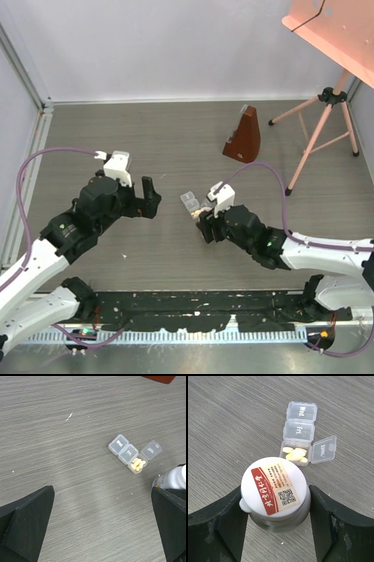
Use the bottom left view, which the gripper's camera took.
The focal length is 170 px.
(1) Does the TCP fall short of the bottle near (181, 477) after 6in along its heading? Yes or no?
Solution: No.
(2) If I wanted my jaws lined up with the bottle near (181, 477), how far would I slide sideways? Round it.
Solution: 12cm right or so.
